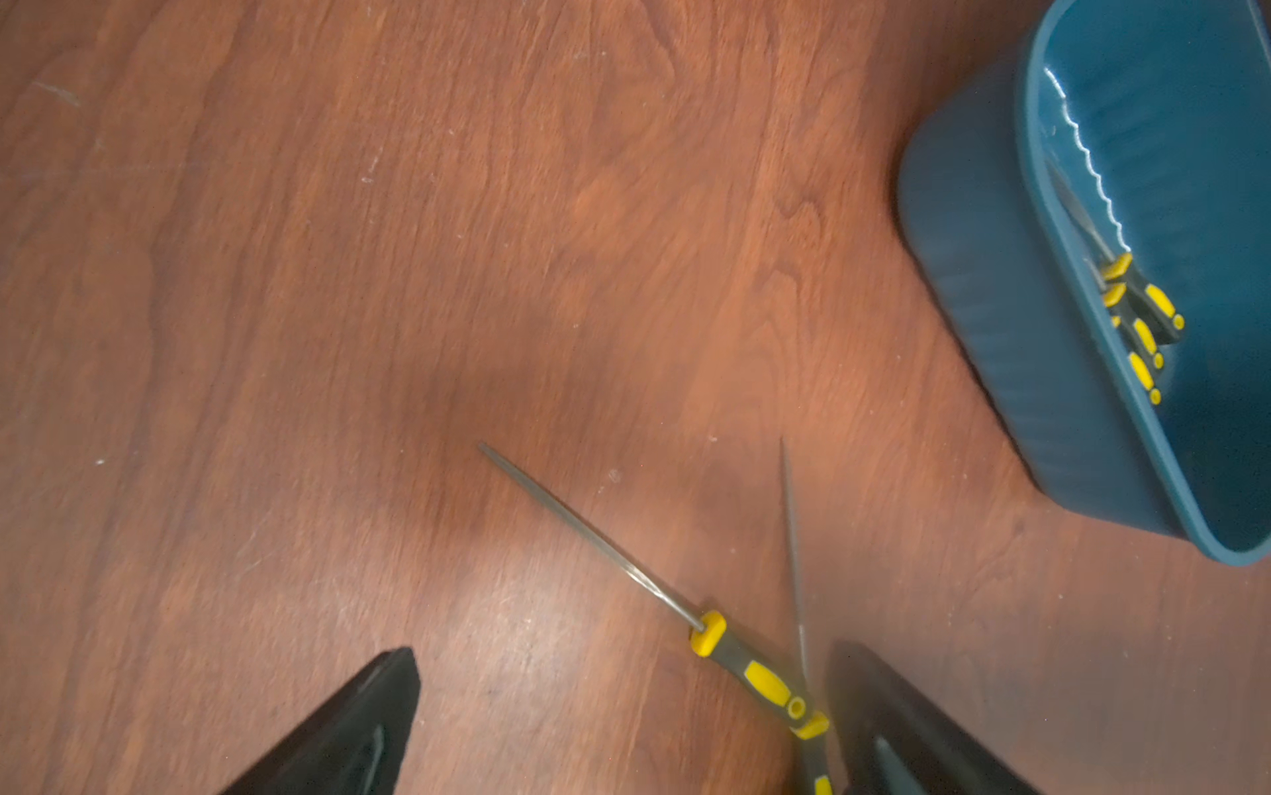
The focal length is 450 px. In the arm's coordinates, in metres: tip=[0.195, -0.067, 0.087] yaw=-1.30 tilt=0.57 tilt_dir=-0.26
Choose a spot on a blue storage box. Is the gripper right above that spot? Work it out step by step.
Blue storage box: at (1127, 101)
Going straight down, the gripper lands at: (563, 547)
Gap right in the picture ≈ 0.291 m
Gap up in the picture ≈ 0.200 m
Picture right, in the arm's axes = (cos(yaw), sin(yaw)) = (cos(-1.30), sin(-1.30)) = (0.267, -0.964)
Picture up, in the arm's axes = (-sin(yaw), cos(yaw)) = (0.964, 0.267)
Move = gap right * picture right + gap up * picture up = 0.291 * (0.267, -0.964) + 0.200 * (0.964, 0.267) = (0.270, -0.227) m
Goal = tip + move = (0.195, -0.067) + (0.270, -0.227) = (0.465, -0.294) m
Distance to move = sqrt(0.270^2 + (-0.227)^2) = 0.353 m
Lined up (within 0.02 m)? 0.353 >= 0.02, so no
